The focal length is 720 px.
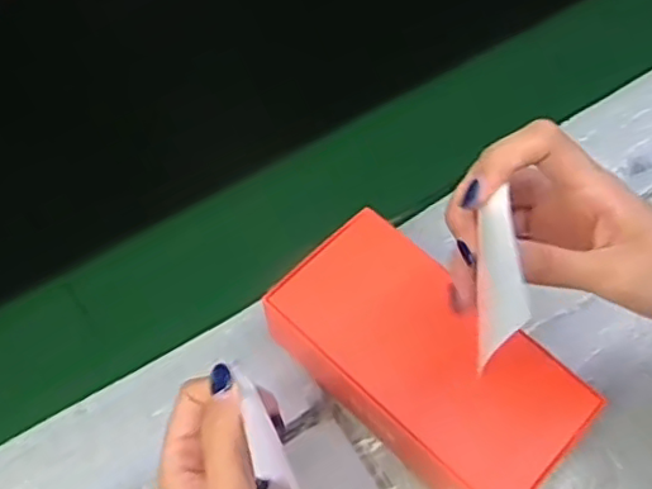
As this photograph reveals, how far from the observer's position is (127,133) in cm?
89.0

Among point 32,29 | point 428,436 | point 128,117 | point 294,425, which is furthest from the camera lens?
point 128,117

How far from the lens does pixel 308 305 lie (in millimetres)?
419

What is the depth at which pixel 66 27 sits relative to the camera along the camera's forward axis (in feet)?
2.699

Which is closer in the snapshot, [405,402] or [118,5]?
[405,402]

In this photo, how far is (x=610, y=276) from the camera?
1.004 ft

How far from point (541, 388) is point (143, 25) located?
669 mm

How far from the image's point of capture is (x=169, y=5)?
871mm

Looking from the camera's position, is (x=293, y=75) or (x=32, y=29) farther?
(x=293, y=75)

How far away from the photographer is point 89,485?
0.432m

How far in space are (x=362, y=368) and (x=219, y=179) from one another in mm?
580

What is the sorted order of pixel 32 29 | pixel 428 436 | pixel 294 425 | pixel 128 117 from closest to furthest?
pixel 428 436 < pixel 294 425 < pixel 32 29 < pixel 128 117

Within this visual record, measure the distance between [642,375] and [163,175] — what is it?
2.077ft

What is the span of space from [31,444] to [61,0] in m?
0.547

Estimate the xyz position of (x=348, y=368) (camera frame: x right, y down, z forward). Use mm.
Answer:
(13, 69, 403)

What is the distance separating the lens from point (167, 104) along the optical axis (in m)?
0.902

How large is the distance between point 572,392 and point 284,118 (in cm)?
63.0

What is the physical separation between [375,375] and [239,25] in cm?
61.8

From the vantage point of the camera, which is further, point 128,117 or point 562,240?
point 128,117

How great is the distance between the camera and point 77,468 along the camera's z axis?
0.438 metres

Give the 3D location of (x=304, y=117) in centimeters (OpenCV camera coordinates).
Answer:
(-2.8, -16.6, 94.6)

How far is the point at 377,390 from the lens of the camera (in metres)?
0.396

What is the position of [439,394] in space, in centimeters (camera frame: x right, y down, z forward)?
(6.2, 8.2, 39.3)
